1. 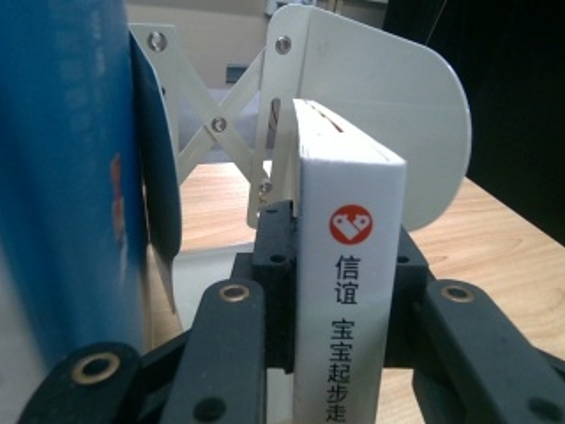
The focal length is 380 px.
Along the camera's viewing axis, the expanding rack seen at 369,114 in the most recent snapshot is 169 mm out.
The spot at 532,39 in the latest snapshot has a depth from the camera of 1096 mm.
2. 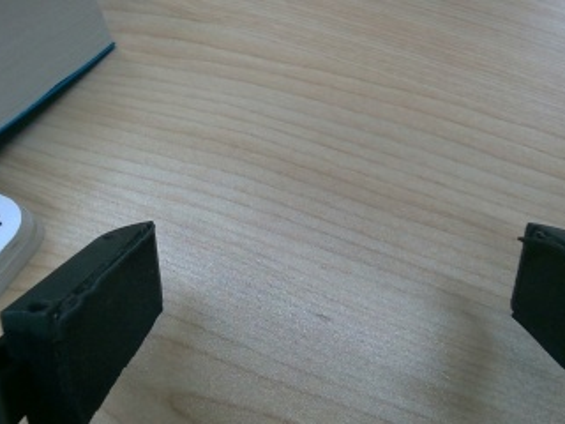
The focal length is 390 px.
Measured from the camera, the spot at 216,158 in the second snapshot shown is 133 mm away.
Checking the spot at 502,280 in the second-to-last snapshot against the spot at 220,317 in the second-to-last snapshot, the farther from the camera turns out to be the spot at 502,280 in the second-to-last snapshot.
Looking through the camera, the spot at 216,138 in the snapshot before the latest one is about 224 mm away.
